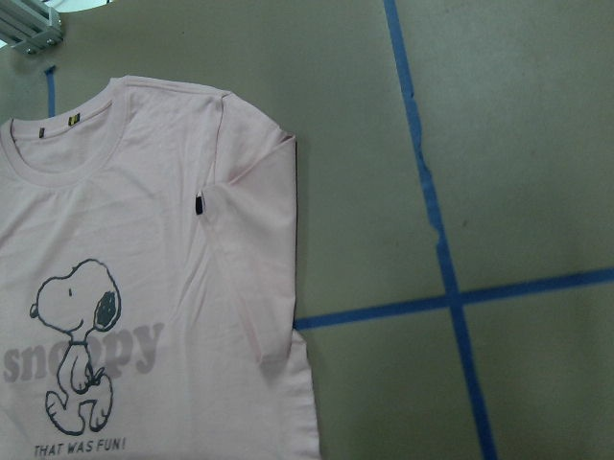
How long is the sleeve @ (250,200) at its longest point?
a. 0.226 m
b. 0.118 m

a

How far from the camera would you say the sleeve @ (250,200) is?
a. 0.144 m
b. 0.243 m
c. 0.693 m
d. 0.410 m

d

